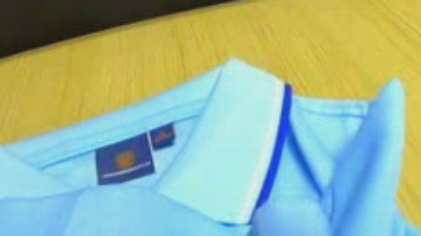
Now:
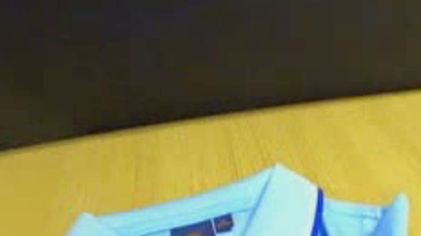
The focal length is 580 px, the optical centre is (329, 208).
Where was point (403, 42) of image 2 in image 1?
out of view
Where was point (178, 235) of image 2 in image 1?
[104, 156]
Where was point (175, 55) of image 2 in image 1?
out of view
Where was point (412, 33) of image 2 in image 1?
out of view
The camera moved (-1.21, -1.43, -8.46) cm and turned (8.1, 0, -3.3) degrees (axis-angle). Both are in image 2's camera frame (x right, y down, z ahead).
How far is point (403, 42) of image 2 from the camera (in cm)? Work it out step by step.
Match in image 1: out of view, so can't triangulate
Estimated depth ≈ 45.7 cm
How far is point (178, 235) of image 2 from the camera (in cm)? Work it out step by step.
Match in image 1: (104, 156)
Lens distortion: too large to triangulate
Estimated depth ≈ 36.5 cm
